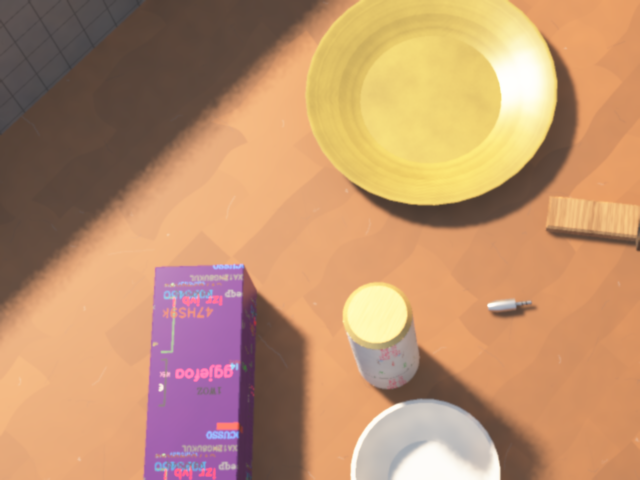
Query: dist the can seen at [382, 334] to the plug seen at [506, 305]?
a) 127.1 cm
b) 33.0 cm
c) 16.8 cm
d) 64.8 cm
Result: c) 16.8 cm
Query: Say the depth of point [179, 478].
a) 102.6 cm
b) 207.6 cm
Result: a) 102.6 cm
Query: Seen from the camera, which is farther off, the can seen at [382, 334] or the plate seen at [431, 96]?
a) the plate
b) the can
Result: a) the plate
